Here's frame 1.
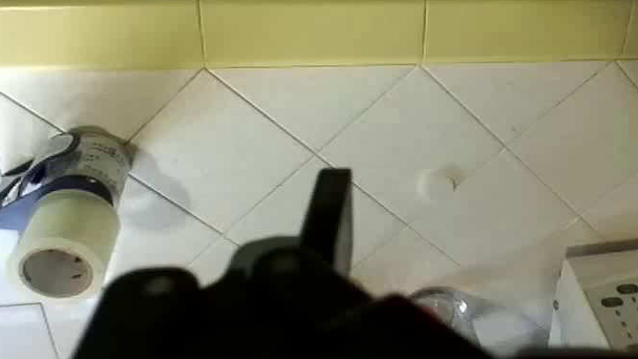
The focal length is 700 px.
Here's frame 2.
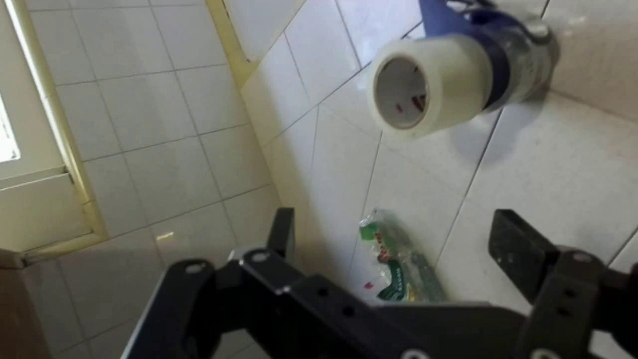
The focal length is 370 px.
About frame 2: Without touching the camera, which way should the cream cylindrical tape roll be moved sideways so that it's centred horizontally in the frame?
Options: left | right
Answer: left
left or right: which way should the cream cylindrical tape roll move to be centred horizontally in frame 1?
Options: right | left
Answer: right
